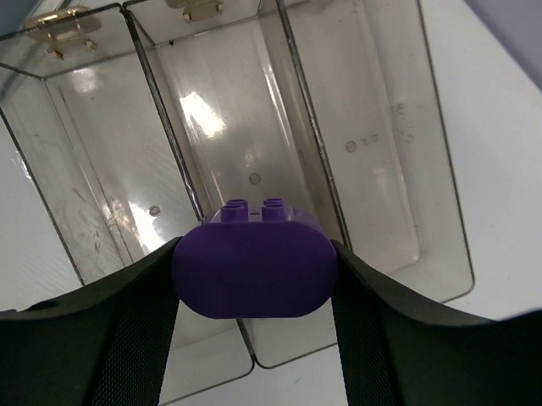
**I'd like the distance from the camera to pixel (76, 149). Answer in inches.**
9.0

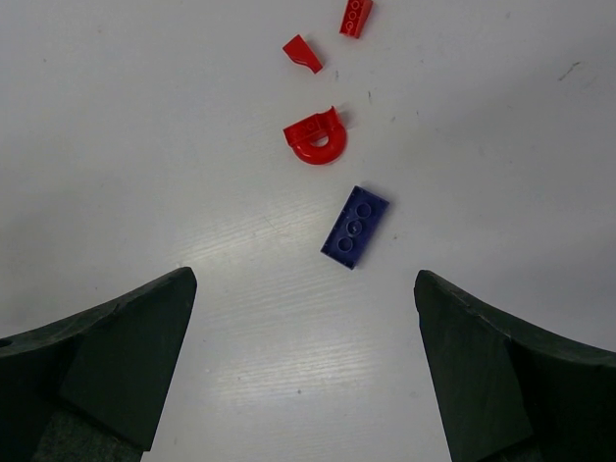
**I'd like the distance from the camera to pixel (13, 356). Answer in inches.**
2.6

